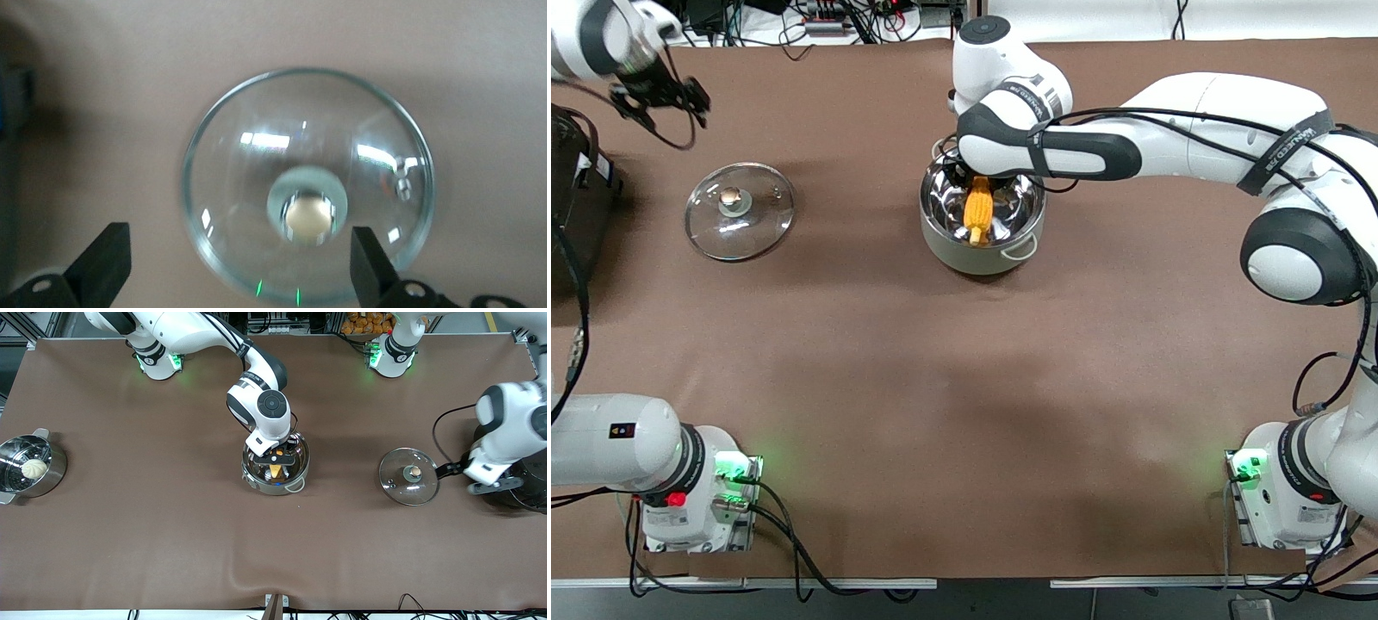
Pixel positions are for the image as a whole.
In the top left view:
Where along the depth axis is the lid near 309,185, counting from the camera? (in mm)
approximately 318 millimetres

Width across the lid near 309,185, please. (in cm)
approximately 24.2 centimetres

